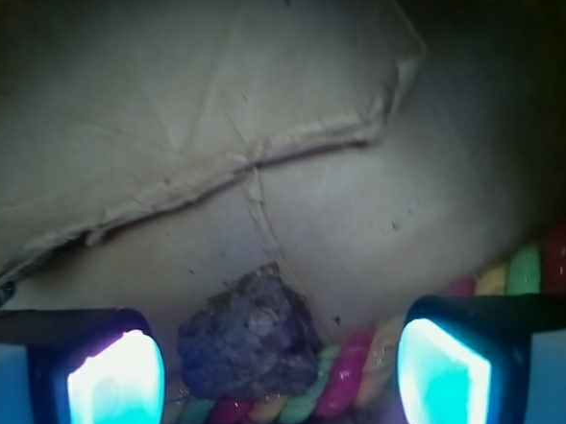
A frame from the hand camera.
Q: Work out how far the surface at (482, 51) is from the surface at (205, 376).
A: Approximately 119 millimetres
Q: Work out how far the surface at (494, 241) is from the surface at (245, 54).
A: Approximately 97 millimetres
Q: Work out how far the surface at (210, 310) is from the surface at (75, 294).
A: Approximately 58 millimetres
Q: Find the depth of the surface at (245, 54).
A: Approximately 100 millimetres
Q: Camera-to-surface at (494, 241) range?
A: Approximately 97 millimetres
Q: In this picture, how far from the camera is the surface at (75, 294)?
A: Approximately 104 millimetres
